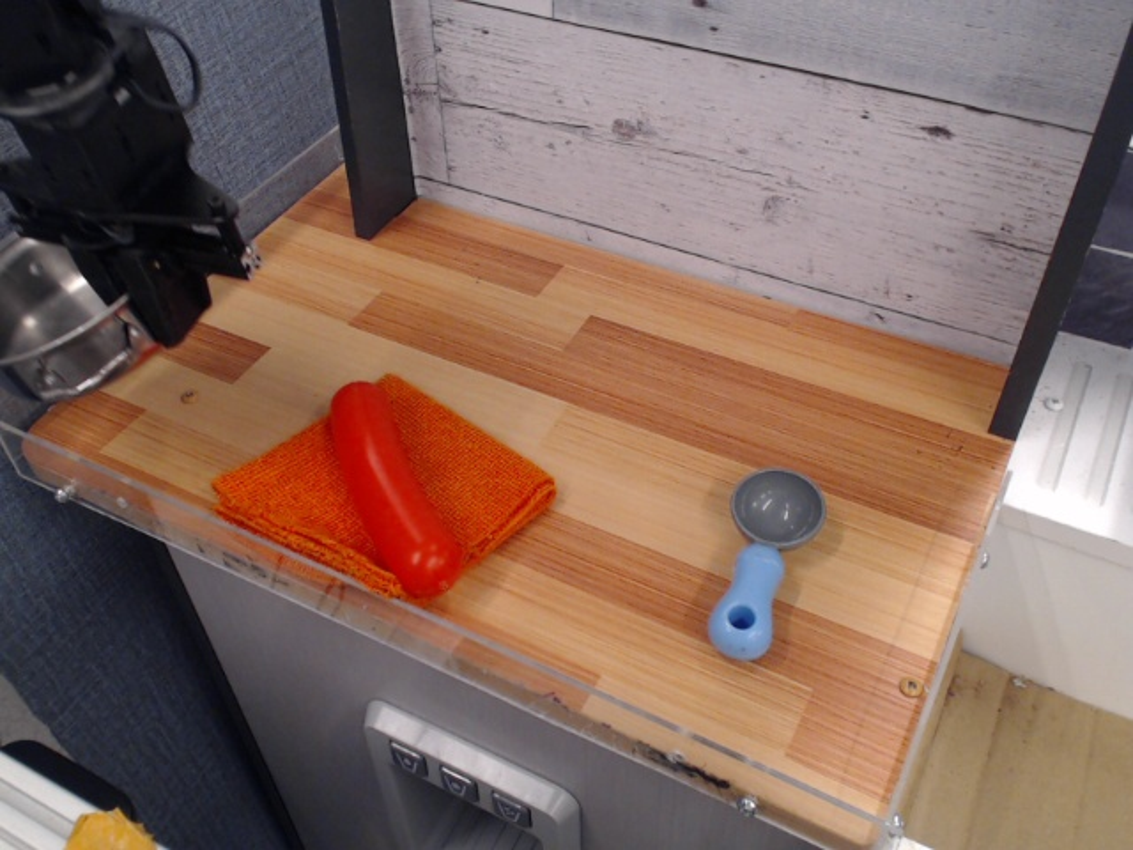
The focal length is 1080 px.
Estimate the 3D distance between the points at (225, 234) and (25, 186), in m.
0.07
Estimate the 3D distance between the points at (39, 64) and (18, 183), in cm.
6.6
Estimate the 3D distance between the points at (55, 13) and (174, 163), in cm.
6.9
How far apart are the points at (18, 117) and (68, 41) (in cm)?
2.8
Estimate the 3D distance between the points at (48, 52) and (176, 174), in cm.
6.0
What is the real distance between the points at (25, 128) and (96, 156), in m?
0.02
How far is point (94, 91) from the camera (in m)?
0.33
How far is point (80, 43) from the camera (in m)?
0.33
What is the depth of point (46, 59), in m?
0.32
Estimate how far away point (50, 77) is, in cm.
32.4
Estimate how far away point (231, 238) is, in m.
0.36
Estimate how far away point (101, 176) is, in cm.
34.7
